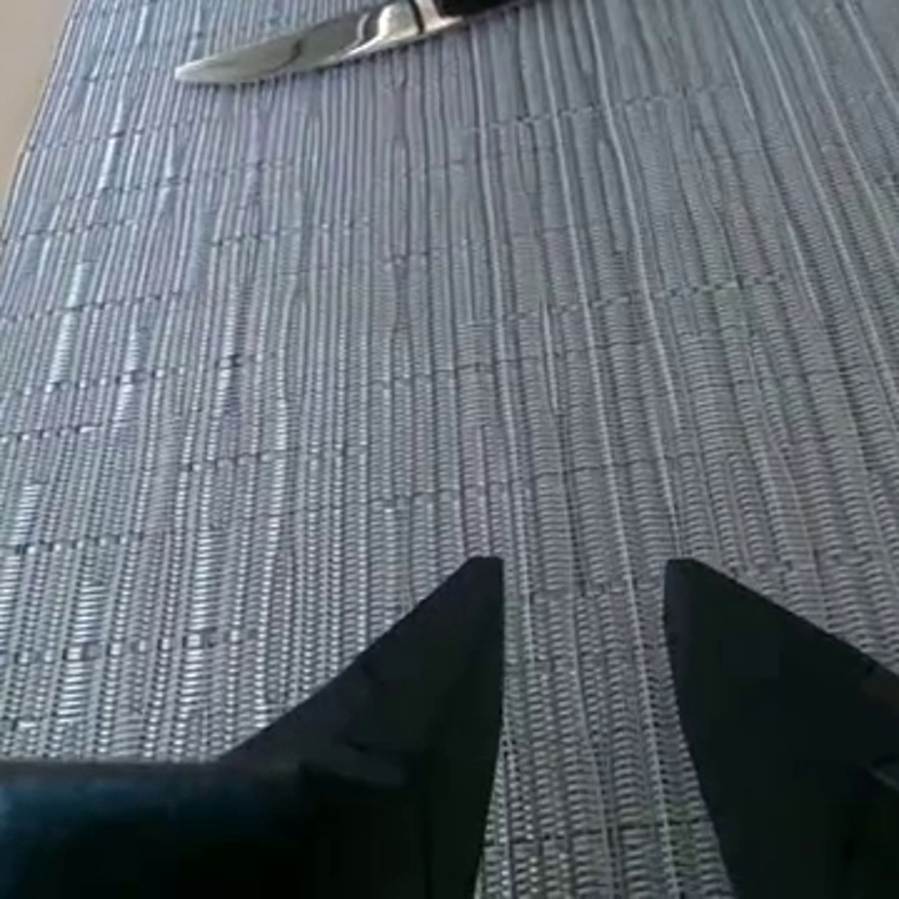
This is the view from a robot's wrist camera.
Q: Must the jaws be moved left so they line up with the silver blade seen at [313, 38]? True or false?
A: True.
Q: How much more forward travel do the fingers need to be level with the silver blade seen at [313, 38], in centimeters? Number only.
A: 12.7
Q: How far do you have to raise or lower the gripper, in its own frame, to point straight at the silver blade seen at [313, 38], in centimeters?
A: up 8.5
